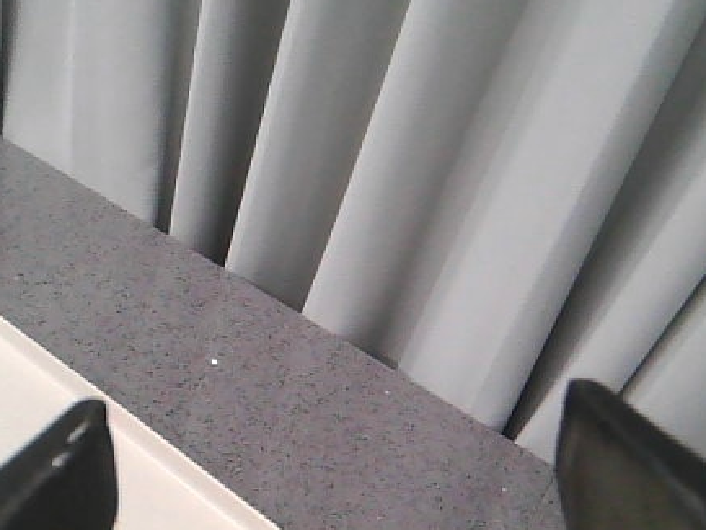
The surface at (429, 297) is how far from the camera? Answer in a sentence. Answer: Along the camera's viewing axis, the surface at (429, 297) is 647 mm out.
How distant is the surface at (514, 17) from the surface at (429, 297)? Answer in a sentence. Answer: The surface at (429, 297) and the surface at (514, 17) are 226 mm apart.
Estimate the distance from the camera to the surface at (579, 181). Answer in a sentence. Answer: From the lens, the surface at (579, 181) is about 514 mm away.
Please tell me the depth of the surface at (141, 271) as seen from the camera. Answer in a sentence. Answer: The depth of the surface at (141, 271) is 657 mm.
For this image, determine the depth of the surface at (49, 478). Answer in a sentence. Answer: Relative to the camera, the surface at (49, 478) sits at a depth of 89 mm.
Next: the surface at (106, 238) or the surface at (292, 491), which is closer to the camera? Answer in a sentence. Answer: Between the surface at (106, 238) and the surface at (292, 491), the lens is nearest to the surface at (292, 491).
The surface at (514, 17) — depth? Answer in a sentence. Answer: The depth at the surface at (514, 17) is 537 mm.
